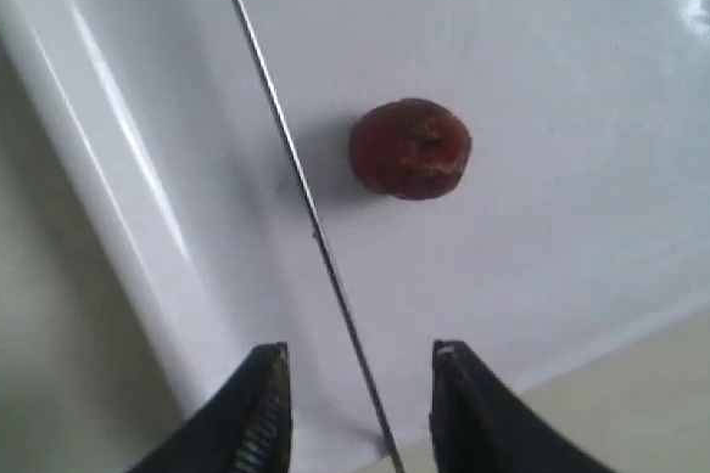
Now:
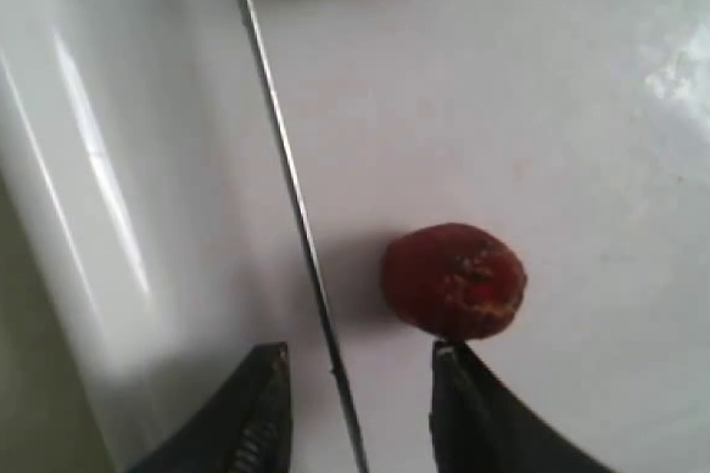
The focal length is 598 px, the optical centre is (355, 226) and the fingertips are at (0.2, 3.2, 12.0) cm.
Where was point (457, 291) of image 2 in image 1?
[409, 153]
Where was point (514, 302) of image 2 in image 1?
[460, 159]
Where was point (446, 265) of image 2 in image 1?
[399, 133]
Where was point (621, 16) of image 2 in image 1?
out of view
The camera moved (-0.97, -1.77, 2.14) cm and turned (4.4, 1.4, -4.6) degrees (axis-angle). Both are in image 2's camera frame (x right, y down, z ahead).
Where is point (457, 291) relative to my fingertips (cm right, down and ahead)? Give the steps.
In image 1: (409, 153)
Lens distortion: small
Without the rotation = (409, 153) rotated by (-4.4, -1.4, 4.6) degrees = (398, 203)
Parallax in y = 203 - 291 = -88 px
Pixels from centre = 203 - 226 = -23 px
Depth = (focal length * move down - pixels from centre * move ahead) / parallax = (598 * (-1.77) - (-23) * 2.14) / (-88) = (-1058.46 - (-49.22)) / (-88) = -1009.24 / (-88) = 11.5 cm
Right of the camera = (x - centre x) * depth / focal length = (457 - 355) * 11.5 / 598 = 2.0 cm
Down from the camera = (y - centre y) * depth / focal length = (291 - 226) * 11.5 / 598 = 1.2 cm
Offset = (right, down, depth) - fingertips = (2.0, 1.2, 11.5) - (0.2, 3.2, 12.0) = (1.8, -2.0, -0.5) cm
Would closing now pinch that exact spot? no
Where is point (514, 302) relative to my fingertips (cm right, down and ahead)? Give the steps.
In image 1: (460, 159)
Lens distortion: small
Without the rotation = (460, 159) rotated by (-4.4, -1.4, 4.6) degrees = (448, 213)
Parallax in y = 213 - 302 = -89 px
Pixels from centre = 213 - 226 = -13 px
Depth = (focal length * move down - pixels from centre * move ahead) / parallax = (598 * (-1.77) - (-13) * 2.14) / (-89) = (-1058.46 - (-27.82)) / (-89) = -1030.64 / (-89) = 11.6 cm
Right of the camera = (x - centre x) * depth / focal length = (514 - 355) * 11.6 / 598 = 3.1 cm
Down from the camera = (y - centre y) * depth / focal length = (302 - 226) * 11.6 / 598 = 1.5 cm
Offset = (right, down, depth) - fingertips = (3.1, 1.5, 11.6) - (0.2, 3.2, 12.0) = (2.9, -1.7, -0.4) cm
Would closing now pinch that exact spot? maybe
